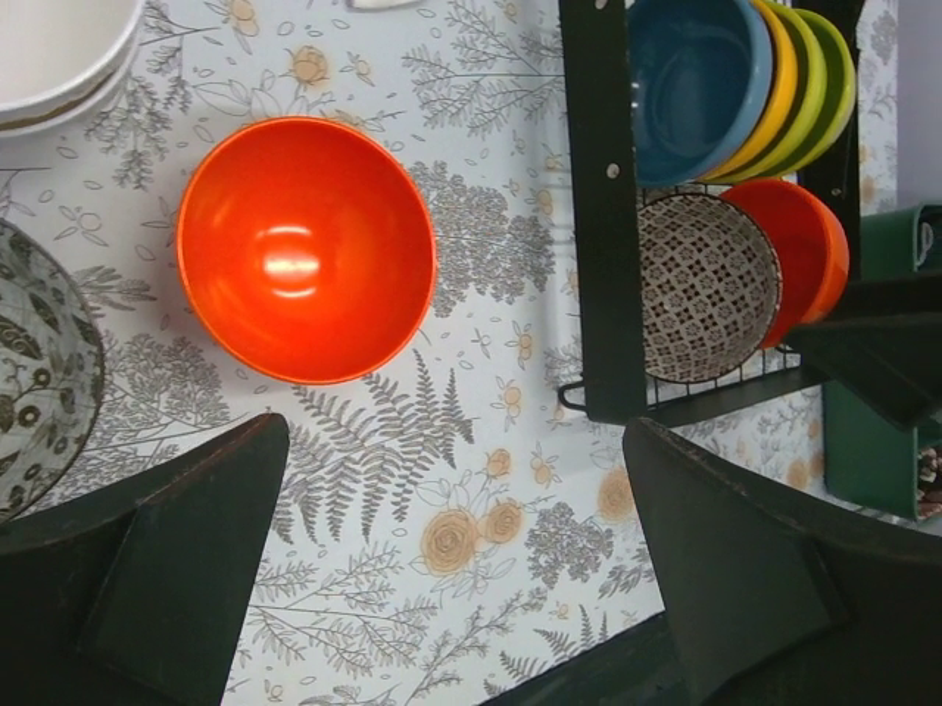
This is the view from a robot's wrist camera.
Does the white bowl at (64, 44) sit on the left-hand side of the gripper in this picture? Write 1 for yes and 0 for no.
1
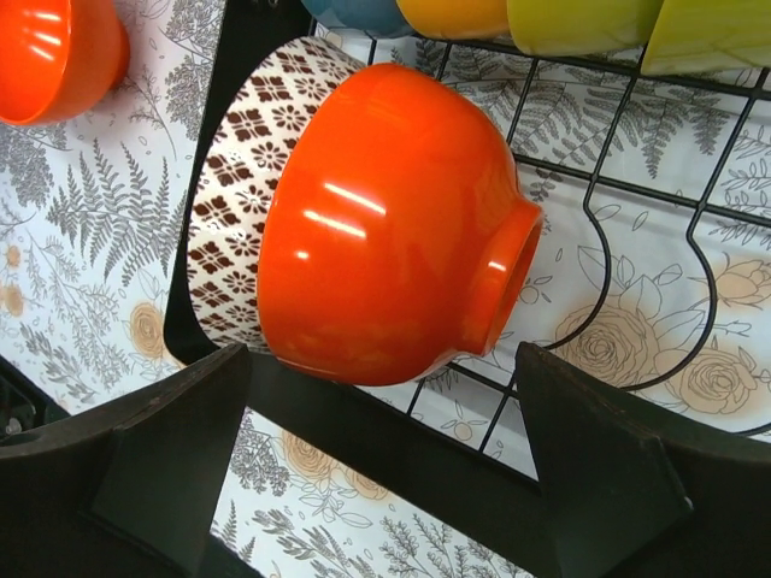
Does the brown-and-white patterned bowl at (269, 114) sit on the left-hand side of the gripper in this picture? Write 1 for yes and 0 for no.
1
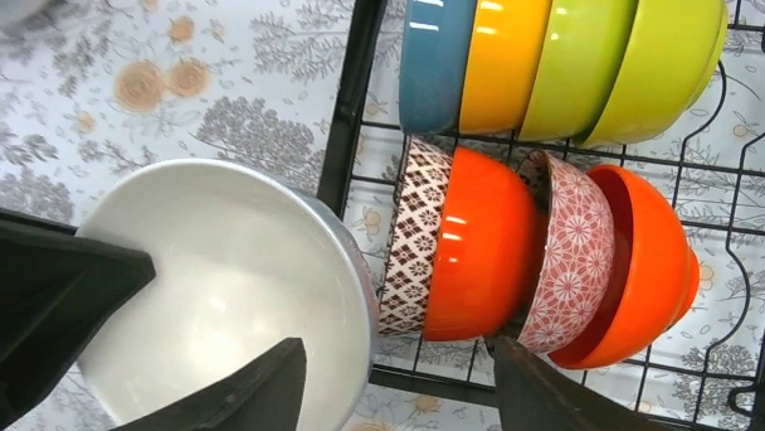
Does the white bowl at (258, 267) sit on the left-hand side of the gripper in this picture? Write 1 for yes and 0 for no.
1
